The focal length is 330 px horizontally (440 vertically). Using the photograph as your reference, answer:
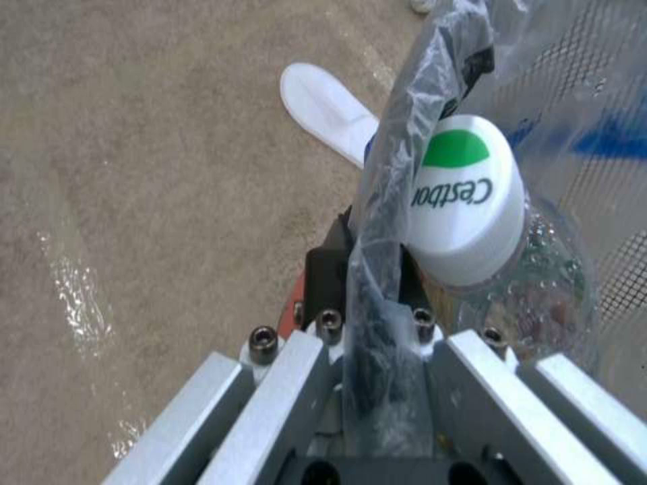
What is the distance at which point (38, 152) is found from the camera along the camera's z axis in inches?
17.51

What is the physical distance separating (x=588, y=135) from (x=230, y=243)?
0.38 m

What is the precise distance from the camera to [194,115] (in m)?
0.52

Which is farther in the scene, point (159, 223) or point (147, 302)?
point (159, 223)

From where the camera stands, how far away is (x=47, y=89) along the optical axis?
1.592ft

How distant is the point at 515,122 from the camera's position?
0.547 feet

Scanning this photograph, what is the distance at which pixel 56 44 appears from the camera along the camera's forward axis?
1.705ft

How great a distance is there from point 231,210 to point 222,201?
1.7cm

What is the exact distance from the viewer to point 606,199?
168 mm

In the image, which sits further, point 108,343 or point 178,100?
point 178,100

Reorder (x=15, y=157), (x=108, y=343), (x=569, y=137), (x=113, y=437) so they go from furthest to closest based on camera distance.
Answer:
(x=15, y=157)
(x=108, y=343)
(x=113, y=437)
(x=569, y=137)

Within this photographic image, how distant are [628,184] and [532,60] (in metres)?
0.07

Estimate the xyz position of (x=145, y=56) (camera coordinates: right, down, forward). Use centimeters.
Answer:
(-29.7, -23.3, 54.4)

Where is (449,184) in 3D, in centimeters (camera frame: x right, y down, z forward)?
(4.7, -1.6, 12.1)

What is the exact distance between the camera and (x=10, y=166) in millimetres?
431

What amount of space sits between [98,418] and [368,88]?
0.55 metres

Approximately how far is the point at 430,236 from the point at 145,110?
514mm

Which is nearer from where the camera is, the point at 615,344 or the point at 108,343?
the point at 615,344

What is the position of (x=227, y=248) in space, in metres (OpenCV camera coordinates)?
(-0.128, 0.007, 0.440)

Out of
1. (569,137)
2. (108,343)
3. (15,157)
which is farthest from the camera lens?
(15,157)

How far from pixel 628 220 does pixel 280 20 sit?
0.61 meters

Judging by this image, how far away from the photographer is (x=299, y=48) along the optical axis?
615 millimetres

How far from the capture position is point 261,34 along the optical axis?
611mm
